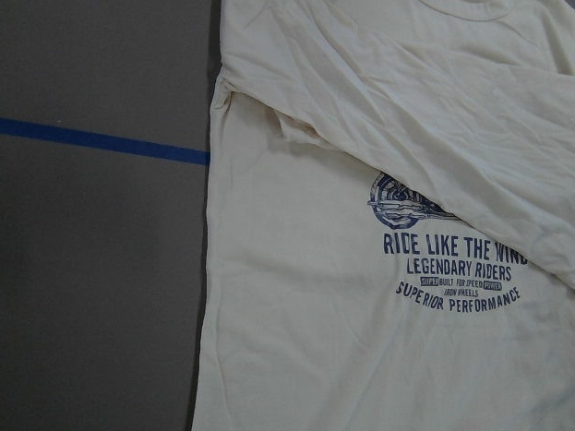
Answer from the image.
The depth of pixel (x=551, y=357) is 37.8 centimeters.
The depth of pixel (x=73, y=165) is 27.3 centimeters.
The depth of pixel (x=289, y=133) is 32.2 centimeters.
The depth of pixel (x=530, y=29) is 44.6 centimeters.
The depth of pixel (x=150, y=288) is 27.7 centimeters.
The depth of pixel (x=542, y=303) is 38.7 centimeters.
